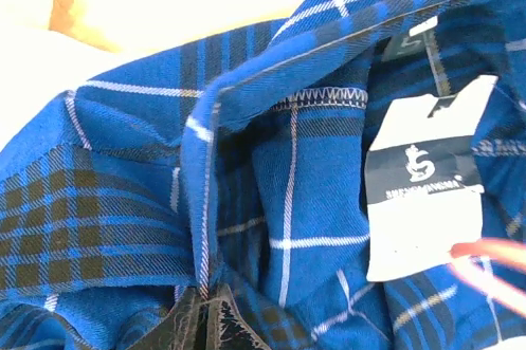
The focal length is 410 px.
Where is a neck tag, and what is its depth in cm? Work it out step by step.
Position in the image: (422, 192)
Edges: (364, 172), (482, 184)
Span in pixels = √((482 − 364)² + (184 − 172)²) = 119 px
Real span ≈ 5.3 cm
Depth = focal length × real span ÷ span in pixels = 410 × 5.3 ÷ 119 = 18.3 cm
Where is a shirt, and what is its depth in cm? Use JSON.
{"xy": [101, 232], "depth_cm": 14.7}
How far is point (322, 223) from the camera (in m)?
0.179
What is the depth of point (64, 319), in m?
0.152
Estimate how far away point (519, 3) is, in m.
0.141
